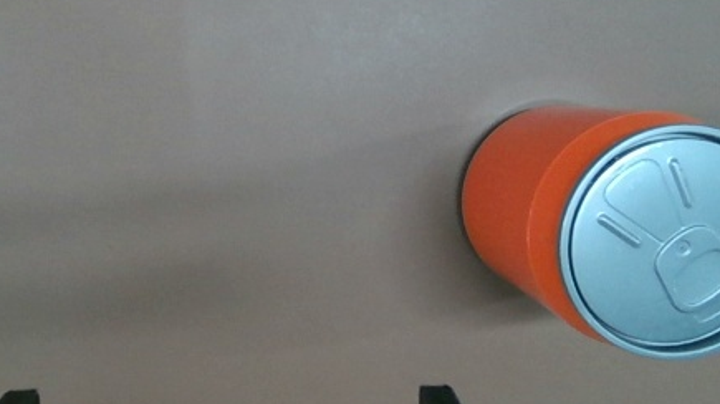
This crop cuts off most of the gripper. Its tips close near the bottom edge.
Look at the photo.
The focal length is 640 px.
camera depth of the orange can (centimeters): 43.7
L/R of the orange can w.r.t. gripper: right
